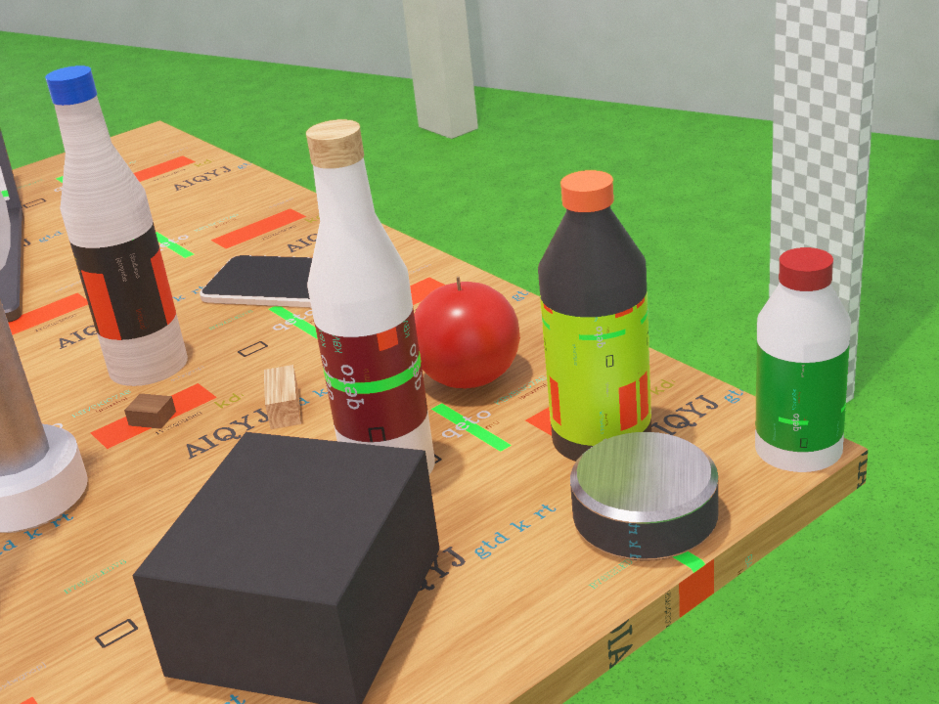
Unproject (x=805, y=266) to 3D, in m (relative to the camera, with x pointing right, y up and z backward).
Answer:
(0.191, 0.049, -0.706)

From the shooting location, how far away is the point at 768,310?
728mm

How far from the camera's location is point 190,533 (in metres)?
0.650

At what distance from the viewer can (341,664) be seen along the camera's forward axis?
61.3 cm

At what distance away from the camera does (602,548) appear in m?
0.707

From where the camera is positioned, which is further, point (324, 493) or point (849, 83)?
point (849, 83)

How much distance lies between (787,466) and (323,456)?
28.3 centimetres

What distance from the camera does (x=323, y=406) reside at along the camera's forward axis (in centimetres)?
87.8

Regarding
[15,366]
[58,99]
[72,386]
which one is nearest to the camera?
[15,366]

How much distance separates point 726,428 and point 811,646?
96.0 cm

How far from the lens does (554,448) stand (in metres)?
0.806

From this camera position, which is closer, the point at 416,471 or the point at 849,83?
the point at 416,471

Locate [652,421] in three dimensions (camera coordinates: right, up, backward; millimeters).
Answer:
(121, -46, -820)

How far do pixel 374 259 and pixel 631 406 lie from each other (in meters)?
0.186

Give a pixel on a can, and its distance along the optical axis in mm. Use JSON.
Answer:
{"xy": [645, 496], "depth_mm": 698}

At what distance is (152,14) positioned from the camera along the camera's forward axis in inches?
172.01

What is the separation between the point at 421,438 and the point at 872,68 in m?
1.313

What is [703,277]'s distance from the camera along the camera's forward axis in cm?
256.6

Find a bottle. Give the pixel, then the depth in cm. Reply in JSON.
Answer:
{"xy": [802, 366], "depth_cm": 72.0}
